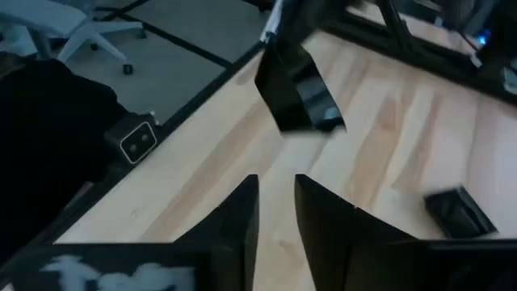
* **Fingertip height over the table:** 19.4 cm
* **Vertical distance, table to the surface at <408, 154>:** 0.0 cm
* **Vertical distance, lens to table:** 29.3 cm
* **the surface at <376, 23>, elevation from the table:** 2.0 cm
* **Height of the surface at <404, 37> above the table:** 3.8 cm
